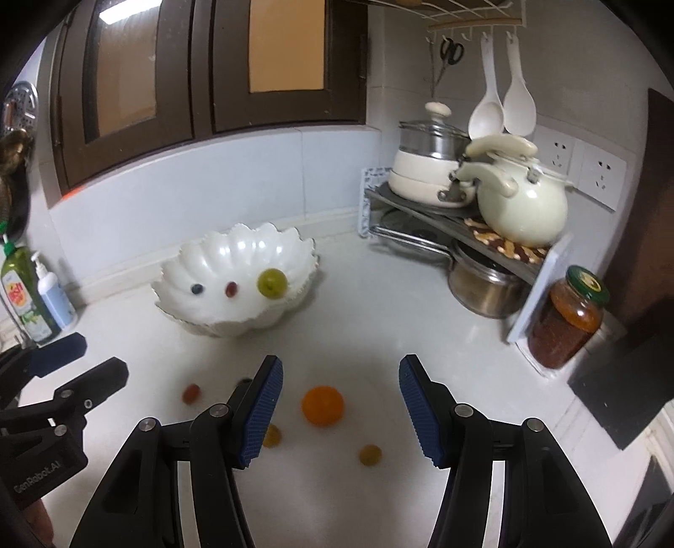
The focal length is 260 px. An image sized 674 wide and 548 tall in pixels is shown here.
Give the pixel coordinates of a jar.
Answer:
[565, 321]

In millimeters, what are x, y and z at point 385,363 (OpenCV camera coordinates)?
(57, 97, 327)

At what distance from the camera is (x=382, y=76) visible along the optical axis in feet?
1.409

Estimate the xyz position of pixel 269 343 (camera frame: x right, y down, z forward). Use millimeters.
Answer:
(-101, 76, 351)

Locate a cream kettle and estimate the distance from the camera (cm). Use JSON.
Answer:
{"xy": [522, 207], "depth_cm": 27.8}

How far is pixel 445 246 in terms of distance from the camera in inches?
17.54

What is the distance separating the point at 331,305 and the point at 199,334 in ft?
0.691

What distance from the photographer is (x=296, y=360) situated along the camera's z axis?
1.080 feet

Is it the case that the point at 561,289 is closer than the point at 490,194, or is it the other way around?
the point at 561,289

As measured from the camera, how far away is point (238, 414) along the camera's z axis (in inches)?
2.90

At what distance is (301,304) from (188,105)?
1.544ft

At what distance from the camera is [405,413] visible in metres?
0.268

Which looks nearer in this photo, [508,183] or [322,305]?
[508,183]

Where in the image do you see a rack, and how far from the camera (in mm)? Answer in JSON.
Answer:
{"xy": [460, 227], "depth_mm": 371}

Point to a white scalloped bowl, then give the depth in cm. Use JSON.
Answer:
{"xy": [211, 257], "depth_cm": 46.7}

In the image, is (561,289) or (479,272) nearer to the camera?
(561,289)

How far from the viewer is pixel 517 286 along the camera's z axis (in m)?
0.334

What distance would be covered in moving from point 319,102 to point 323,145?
12.2 cm

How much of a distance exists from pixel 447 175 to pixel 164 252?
567mm

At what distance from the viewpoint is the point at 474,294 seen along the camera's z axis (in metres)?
0.384

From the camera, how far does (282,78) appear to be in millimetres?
417
